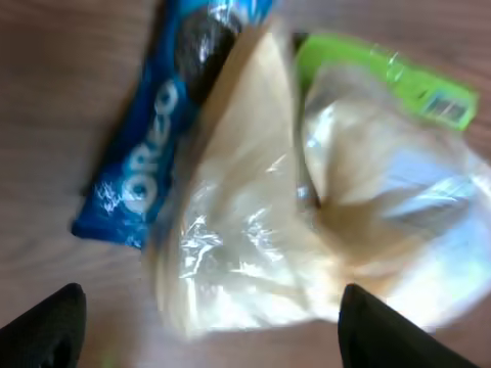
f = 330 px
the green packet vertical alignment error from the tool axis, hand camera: 30mm up
